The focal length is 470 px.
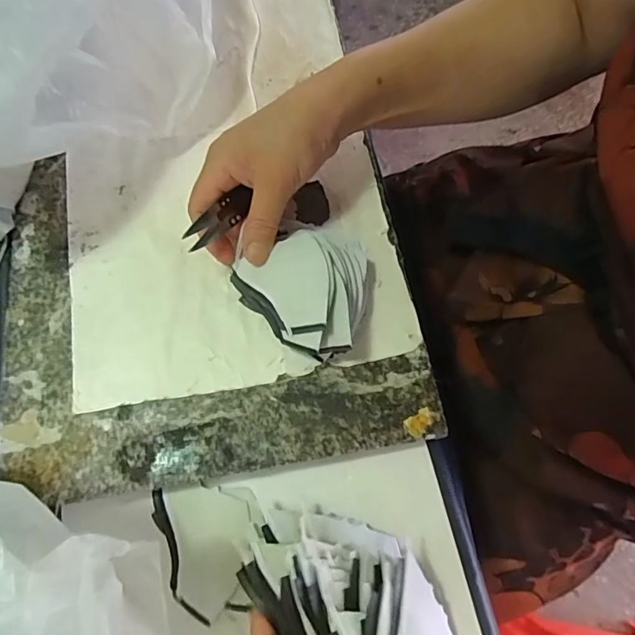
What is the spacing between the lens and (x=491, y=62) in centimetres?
32.0

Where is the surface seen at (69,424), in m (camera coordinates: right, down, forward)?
(-0.169, 0.072, 0.322)

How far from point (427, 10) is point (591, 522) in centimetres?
154.4

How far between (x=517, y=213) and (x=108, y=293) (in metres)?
0.35

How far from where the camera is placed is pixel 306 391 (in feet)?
1.09

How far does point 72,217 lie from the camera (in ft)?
1.21

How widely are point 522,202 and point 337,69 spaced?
21.4cm

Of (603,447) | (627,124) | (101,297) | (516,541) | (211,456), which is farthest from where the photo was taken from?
(516,541)

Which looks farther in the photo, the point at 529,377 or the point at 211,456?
the point at 529,377

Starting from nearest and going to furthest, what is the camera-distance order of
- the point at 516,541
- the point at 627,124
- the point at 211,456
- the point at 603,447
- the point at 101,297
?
1. the point at 627,124
2. the point at 211,456
3. the point at 101,297
4. the point at 603,447
5. the point at 516,541

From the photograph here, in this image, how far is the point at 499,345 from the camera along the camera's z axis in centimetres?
43.2

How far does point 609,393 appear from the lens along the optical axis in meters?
0.36

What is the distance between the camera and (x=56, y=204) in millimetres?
374

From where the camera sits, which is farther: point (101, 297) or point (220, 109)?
point (220, 109)

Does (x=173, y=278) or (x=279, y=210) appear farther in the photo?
(x=173, y=278)

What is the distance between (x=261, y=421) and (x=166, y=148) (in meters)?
0.24

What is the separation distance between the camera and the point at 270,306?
0.32 metres

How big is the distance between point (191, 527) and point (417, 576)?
0.488 feet

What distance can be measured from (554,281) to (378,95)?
0.651 ft

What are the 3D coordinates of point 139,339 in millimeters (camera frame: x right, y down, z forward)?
(-130, 16, 341)

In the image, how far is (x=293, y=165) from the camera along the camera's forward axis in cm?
30.8

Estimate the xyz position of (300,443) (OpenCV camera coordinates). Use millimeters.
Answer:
(-12, 83, 320)

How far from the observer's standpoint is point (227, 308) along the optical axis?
35.0 centimetres
